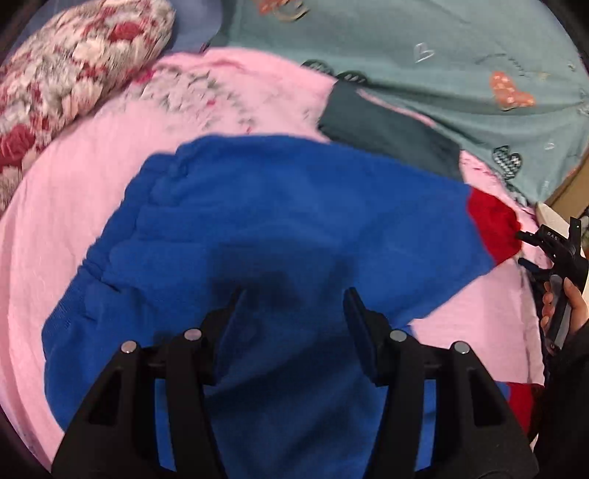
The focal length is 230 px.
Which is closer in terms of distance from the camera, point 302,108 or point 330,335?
point 330,335

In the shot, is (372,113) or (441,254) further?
(372,113)

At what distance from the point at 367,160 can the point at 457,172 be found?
216mm

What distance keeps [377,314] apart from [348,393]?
0.200 feet

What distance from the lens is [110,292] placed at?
102 mm

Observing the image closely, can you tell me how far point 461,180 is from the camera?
28.8cm

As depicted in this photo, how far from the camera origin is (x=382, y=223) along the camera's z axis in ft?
0.619

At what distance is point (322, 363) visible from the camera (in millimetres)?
116

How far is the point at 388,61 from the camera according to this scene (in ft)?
1.135

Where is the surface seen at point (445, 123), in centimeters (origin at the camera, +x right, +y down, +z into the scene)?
(36.3, -26.5, 40.4)

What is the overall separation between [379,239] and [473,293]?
16.3cm

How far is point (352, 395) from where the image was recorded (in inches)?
4.16

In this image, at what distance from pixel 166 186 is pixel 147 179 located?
22 mm

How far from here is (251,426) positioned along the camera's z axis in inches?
3.40

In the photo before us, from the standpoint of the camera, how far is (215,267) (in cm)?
13.1

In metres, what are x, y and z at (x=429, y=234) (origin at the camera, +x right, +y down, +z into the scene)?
(0.137, 0.000, 0.200)

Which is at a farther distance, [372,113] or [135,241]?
[372,113]
